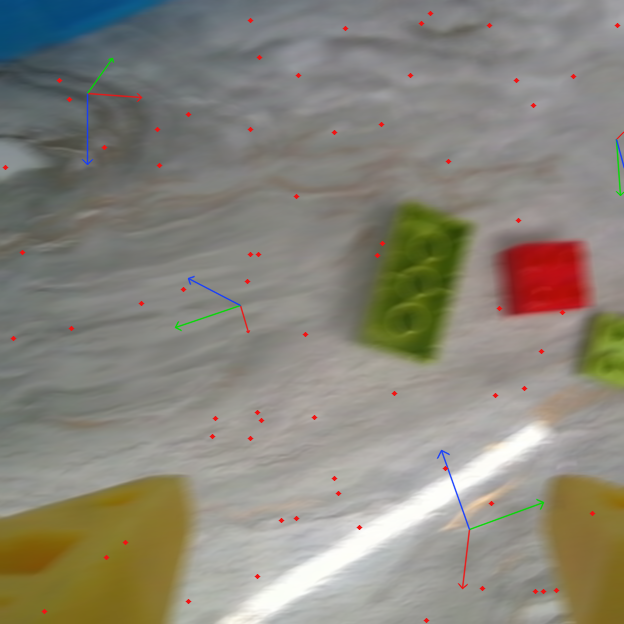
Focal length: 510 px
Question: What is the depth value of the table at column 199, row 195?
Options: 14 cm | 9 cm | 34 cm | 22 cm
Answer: 22 cm

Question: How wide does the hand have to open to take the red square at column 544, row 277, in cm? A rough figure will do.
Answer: 4 cm

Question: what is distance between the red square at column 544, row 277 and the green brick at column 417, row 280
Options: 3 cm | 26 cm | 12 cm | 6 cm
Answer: 6 cm

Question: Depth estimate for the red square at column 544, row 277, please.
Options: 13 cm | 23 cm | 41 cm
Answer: 23 cm

